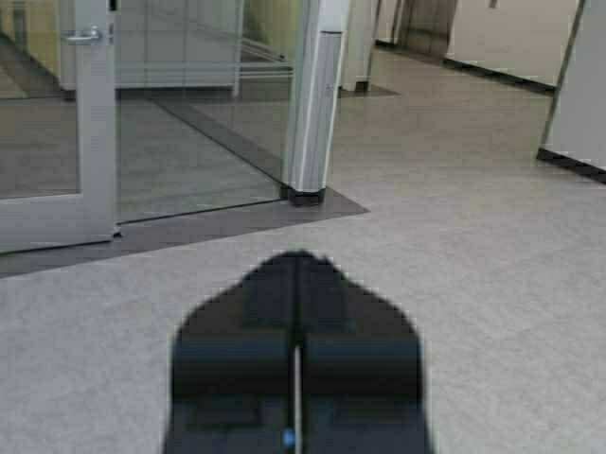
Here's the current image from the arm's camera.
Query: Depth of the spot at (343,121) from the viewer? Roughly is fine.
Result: 513 centimetres
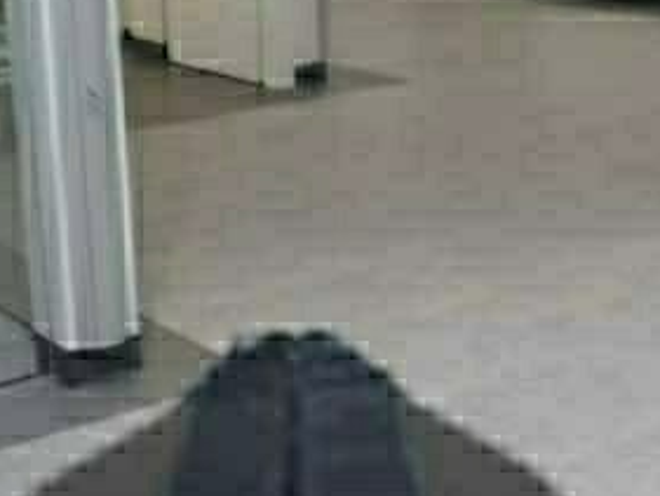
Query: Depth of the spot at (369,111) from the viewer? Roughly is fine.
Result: 588 centimetres
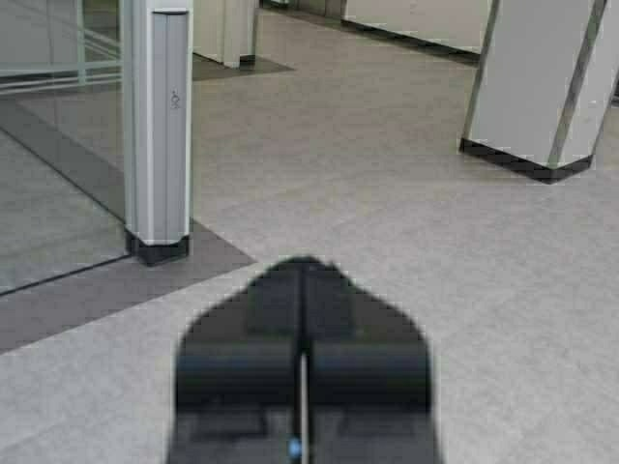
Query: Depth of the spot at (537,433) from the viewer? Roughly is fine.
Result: 180 centimetres
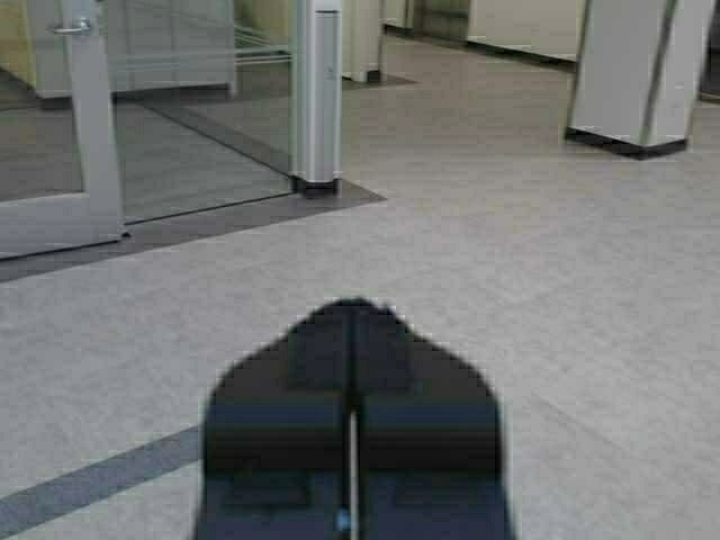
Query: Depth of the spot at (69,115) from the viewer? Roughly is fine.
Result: 286 centimetres
